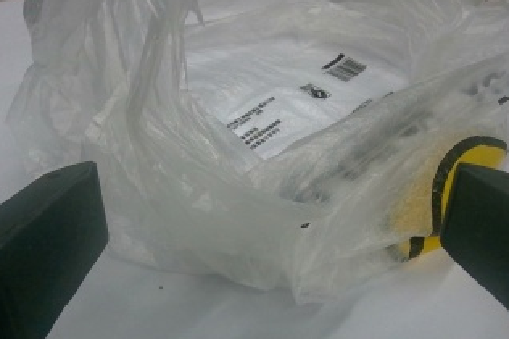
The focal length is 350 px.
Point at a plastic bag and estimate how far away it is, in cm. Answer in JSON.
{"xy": [269, 123], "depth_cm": 24.0}
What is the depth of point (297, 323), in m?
0.148
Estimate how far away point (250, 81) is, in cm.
27.4
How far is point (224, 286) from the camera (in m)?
0.158
